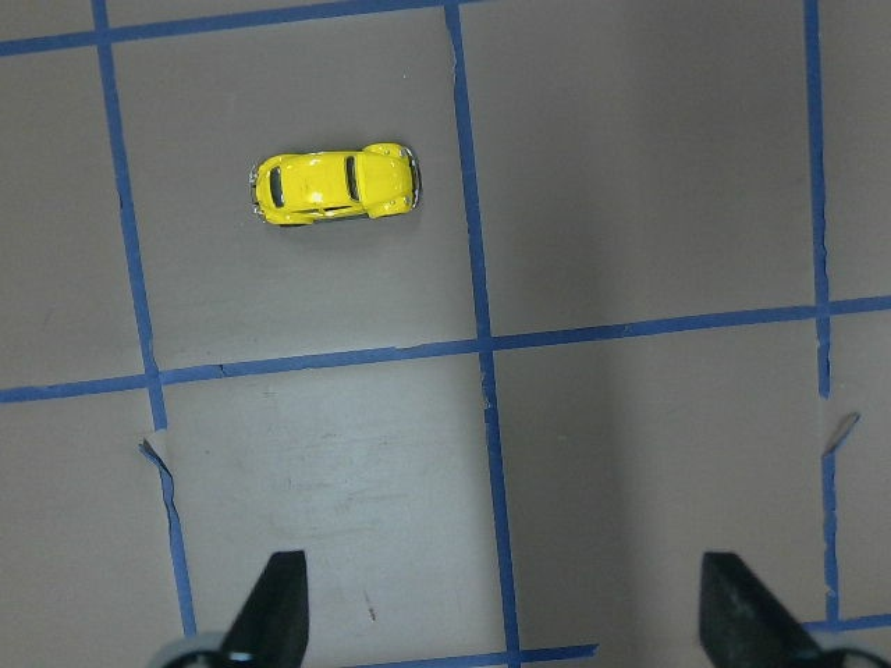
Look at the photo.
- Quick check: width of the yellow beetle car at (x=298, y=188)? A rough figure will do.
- 4cm
